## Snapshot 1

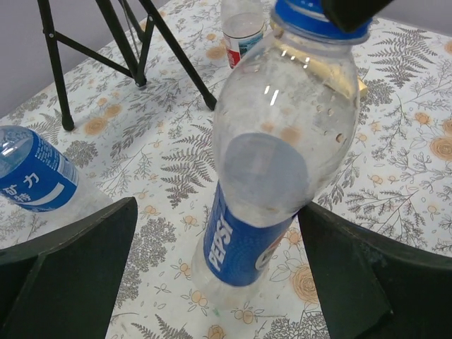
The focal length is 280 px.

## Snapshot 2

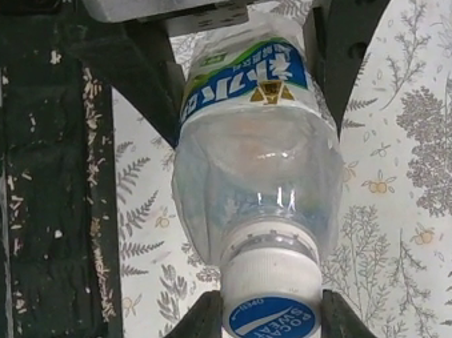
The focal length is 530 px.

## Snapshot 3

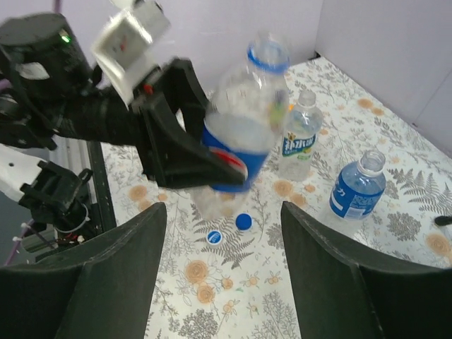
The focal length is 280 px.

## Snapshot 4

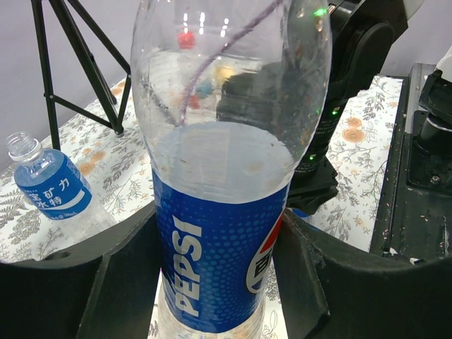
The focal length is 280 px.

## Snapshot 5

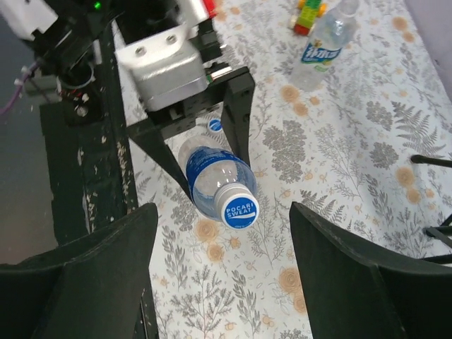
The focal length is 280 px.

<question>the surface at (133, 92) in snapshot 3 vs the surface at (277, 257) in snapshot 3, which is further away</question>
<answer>The surface at (277, 257) in snapshot 3</answer>
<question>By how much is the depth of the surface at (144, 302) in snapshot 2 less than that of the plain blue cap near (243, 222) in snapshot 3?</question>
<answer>90 mm</answer>
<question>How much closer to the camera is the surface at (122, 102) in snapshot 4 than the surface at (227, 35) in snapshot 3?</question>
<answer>217 mm</answer>
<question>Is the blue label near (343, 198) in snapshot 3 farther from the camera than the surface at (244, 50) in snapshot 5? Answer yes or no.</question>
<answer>No</answer>
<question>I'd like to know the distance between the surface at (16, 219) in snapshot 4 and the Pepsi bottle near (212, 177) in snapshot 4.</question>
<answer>551 mm</answer>
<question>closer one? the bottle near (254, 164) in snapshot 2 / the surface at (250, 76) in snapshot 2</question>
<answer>The bottle near (254, 164) in snapshot 2</answer>
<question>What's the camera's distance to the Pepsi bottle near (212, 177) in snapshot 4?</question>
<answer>81 mm</answer>
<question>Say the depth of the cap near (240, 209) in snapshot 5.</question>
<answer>201 mm</answer>
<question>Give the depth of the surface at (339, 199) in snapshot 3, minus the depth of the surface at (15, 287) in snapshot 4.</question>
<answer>357 mm</answer>
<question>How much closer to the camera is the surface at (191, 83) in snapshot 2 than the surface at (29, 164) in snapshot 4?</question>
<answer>82 mm</answer>
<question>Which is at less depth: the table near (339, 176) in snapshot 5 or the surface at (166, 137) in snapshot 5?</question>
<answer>The surface at (166, 137) in snapshot 5</answer>
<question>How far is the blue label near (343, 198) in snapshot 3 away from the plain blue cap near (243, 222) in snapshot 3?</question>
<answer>195 mm</answer>
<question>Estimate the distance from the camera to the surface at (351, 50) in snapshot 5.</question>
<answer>626 mm</answer>
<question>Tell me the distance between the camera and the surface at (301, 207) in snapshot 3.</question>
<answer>543 mm</answer>
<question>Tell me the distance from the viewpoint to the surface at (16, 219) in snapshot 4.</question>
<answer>489 mm</answer>
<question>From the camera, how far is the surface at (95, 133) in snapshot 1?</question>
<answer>466 mm</answer>
